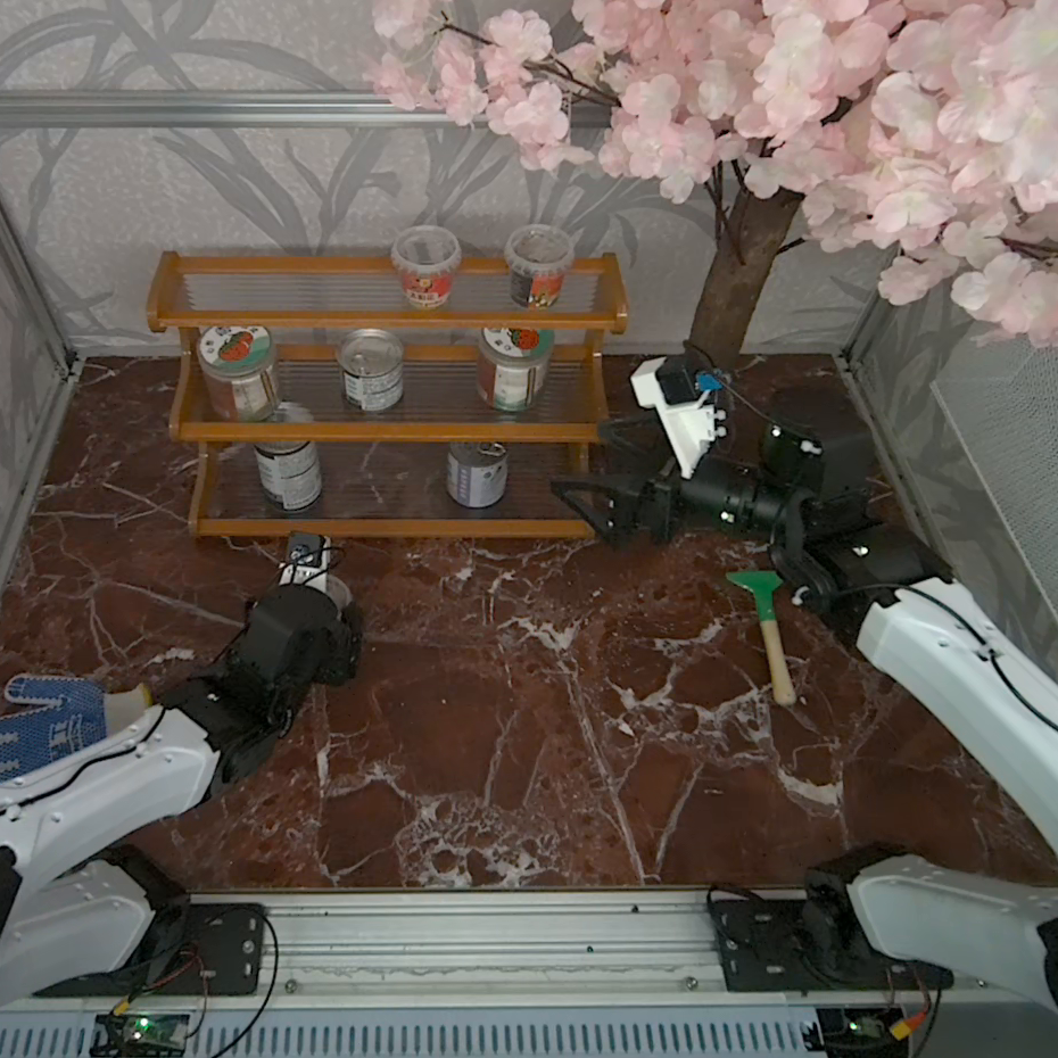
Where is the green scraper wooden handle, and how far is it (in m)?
(783, 685), 0.897 m
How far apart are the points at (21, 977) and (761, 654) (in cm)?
75.2
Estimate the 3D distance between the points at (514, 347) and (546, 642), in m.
0.333
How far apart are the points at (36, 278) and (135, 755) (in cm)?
80.1
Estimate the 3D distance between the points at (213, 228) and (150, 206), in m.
0.082
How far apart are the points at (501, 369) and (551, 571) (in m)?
0.266
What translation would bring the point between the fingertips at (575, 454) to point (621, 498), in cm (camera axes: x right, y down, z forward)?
1.8, 3.0, -9.6
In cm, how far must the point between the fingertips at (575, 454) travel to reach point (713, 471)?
12.3
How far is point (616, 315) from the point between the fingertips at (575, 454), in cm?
18.7
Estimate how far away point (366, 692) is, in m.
0.908
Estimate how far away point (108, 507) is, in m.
1.060
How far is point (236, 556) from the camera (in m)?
1.020
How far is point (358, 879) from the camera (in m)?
0.791
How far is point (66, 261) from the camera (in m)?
1.142
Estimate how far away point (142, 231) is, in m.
1.110
